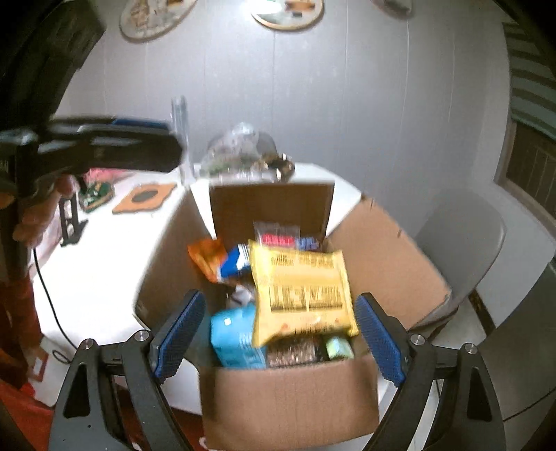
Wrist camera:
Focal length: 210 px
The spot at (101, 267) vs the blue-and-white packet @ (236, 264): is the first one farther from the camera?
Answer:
yes
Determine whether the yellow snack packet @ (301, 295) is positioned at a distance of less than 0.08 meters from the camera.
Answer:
no
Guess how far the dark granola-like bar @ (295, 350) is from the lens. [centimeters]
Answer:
Approximately 15.1 centimeters.
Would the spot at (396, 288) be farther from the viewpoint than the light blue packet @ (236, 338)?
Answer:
no
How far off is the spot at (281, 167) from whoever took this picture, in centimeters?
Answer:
Roughly 65.3 centimeters from the viewpoint.
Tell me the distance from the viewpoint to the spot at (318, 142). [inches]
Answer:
Estimated at 44.9 inches.
